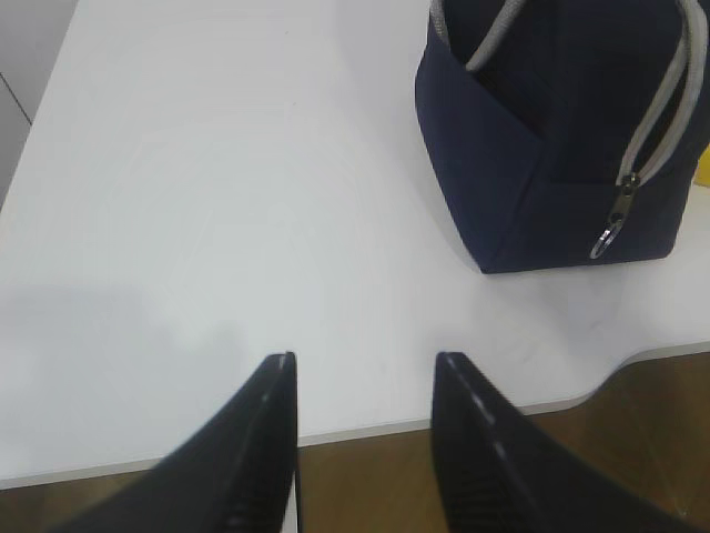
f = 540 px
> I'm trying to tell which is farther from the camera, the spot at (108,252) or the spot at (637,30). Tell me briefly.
I'd go with the spot at (108,252).
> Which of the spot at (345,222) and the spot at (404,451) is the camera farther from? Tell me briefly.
The spot at (345,222) is the farther one.
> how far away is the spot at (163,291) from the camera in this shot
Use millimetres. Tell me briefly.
It's about 341 millimetres away.
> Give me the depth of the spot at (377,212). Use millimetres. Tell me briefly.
About 394 millimetres from the camera.
